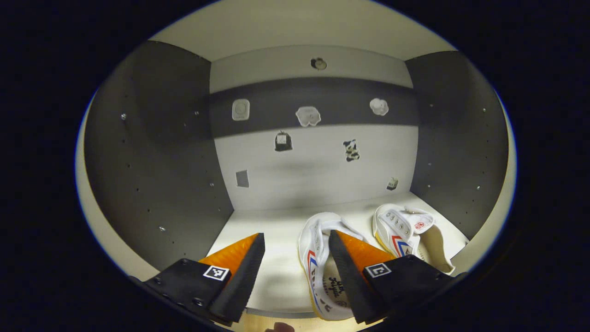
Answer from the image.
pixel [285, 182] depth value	0.336 m.
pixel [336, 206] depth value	0.353 m.
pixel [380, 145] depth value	0.300 m.
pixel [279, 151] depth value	0.307 m.
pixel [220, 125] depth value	0.280 m.
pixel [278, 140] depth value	0.298 m.
